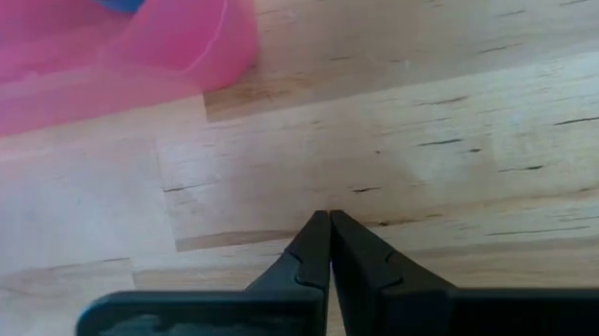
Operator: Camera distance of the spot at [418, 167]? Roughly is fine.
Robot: 4 in
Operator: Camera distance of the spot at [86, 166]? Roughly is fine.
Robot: 5 in
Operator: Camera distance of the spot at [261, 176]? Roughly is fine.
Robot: 4 in
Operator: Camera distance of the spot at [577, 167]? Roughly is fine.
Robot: 4 in
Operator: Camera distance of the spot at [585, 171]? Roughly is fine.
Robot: 4 in
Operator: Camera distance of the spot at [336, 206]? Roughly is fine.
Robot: 4 in
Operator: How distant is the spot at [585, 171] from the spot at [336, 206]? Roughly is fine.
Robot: 3 in
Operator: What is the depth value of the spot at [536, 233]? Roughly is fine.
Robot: 4 in
